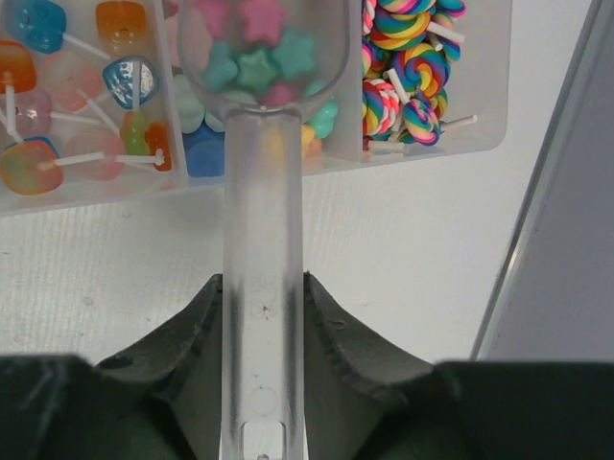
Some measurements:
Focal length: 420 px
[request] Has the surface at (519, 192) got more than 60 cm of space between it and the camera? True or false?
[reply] False
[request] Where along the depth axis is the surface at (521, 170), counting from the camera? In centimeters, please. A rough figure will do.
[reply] 28
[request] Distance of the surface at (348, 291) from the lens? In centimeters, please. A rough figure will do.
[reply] 26
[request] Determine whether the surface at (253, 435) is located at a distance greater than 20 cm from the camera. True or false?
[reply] False
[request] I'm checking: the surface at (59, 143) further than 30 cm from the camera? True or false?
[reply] False
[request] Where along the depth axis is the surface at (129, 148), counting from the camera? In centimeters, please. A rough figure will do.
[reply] 17
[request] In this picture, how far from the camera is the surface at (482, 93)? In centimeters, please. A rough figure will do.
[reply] 21
